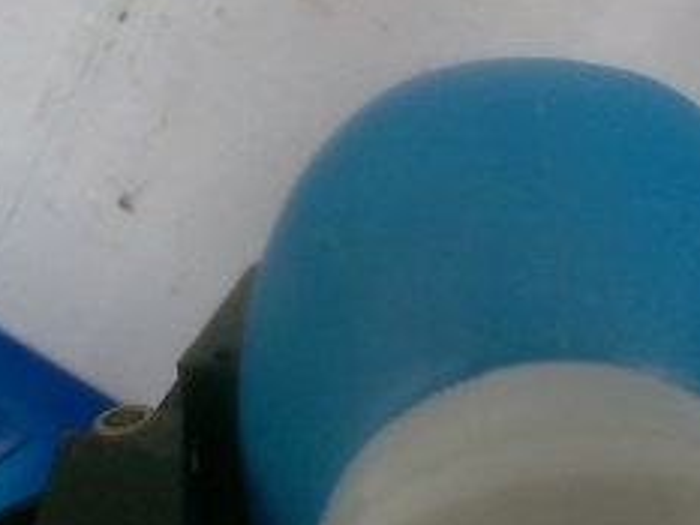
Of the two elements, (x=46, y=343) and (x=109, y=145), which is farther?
(x=46, y=343)

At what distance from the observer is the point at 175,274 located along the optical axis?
29.8 cm

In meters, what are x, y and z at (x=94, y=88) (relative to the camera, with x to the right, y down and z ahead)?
(-0.104, -0.072, 0.283)

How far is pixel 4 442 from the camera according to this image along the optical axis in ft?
0.857

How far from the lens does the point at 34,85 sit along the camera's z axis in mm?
286

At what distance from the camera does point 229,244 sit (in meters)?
0.292

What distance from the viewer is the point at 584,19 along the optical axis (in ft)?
0.822

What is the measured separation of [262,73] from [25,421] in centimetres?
17.1

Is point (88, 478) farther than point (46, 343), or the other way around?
point (46, 343)

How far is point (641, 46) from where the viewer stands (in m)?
0.250

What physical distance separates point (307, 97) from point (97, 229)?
110mm

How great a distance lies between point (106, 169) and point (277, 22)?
96 millimetres

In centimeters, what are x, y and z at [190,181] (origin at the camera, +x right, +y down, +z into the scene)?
(-6.6, -3.4, 28.7)

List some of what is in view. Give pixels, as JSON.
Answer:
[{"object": "bottle", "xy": [539, 322]}]

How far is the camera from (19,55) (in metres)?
0.284

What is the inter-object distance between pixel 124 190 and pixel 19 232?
0.052 meters

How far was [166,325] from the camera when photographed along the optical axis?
0.305 meters

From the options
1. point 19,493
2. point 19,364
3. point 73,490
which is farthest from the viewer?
point 19,364
